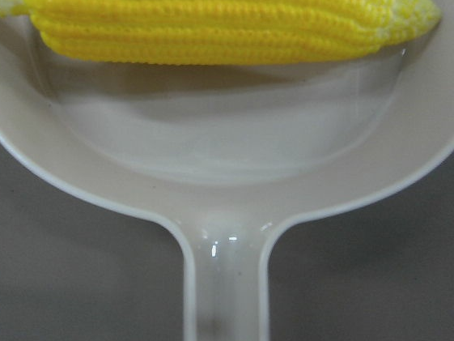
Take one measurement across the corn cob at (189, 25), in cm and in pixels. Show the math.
Physical span ≈ 17.9 cm
Endpoints: (34, 25), (435, 25)
Span in the image = 435 - 34 = 401 px
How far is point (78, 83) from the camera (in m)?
0.19
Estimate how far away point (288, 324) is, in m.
0.21
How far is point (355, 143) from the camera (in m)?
0.19
